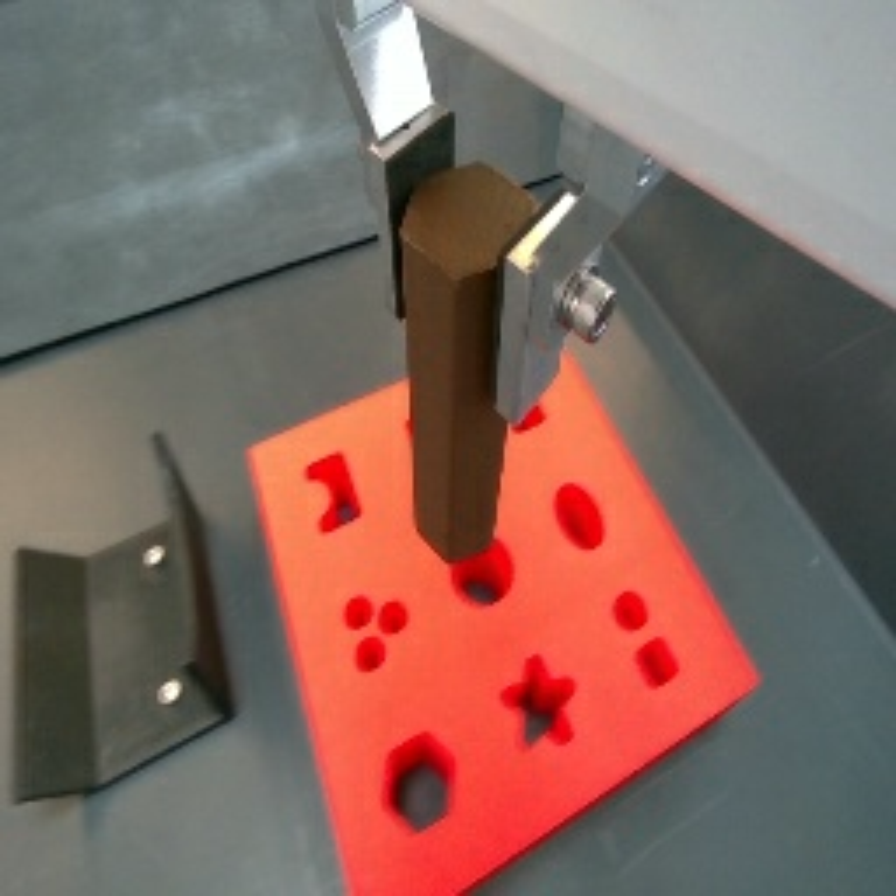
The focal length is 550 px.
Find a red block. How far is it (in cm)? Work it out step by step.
Position in the image: (519, 684)
Edges: (305, 699), (654, 497)
Span in the image = √((654 - 305)² + (699 - 497)²) = 403 px
True span ≈ 22.7 cm
Depth = focal length × true span / span in the image = 550 × 22.7 / 403 = 31.0 cm
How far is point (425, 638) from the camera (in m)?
0.30
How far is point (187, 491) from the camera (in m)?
0.36
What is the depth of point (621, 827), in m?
0.31
